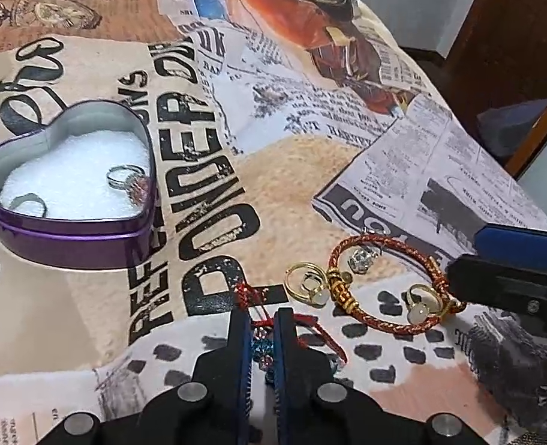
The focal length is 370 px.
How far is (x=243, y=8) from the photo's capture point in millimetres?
528

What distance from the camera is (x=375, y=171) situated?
9.54 inches

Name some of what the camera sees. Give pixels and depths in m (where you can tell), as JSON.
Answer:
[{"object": "purple heart-shaped tin", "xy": [72, 234], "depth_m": 0.145}, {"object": "red-and-gold braided bracelet", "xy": [383, 242]}, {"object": "gold ring", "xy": [308, 283]}, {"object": "printed blanket", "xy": [323, 128], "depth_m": 0.243}, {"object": "pale stone", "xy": [419, 309], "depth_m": 0.154}]

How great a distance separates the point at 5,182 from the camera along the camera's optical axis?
15.7cm

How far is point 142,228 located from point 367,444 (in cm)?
13.2

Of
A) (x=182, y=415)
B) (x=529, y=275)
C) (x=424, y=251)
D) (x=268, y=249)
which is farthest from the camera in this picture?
(x=424, y=251)

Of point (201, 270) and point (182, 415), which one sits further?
point (201, 270)

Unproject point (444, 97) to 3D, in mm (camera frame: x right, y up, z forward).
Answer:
(893, 652, 1704)

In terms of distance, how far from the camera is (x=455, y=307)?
15.5 centimetres

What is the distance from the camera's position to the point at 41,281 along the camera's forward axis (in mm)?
151

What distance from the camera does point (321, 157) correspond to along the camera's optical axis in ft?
0.723

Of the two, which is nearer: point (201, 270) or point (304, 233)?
point (201, 270)

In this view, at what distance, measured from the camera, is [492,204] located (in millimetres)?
294

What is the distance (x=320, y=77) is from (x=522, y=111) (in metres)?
1.411

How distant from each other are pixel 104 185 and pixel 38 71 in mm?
183

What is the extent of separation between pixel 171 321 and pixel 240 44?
1.058ft

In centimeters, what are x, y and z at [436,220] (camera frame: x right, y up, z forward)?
(10.7, 0.1, 22.6)

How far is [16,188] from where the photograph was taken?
156 millimetres
